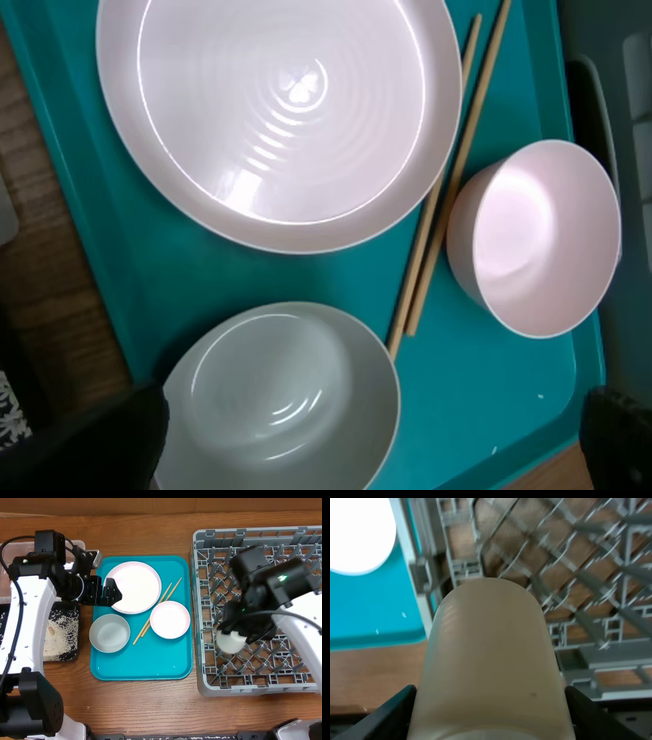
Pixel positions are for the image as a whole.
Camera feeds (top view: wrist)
Centering the tool tip on the greyish bowl at (286, 400) calls for a sideways translation of 5.3 cm to the left.
To bring the tool in line with the plate at (280, 110), nudge it left.
Straight-line range from the fingertips to the pinkish bowl at (537, 238): 25.2 cm.
The left/right displacement of the chopsticks at (453, 191) relative to the tool tip is 4.9 cm to the right.
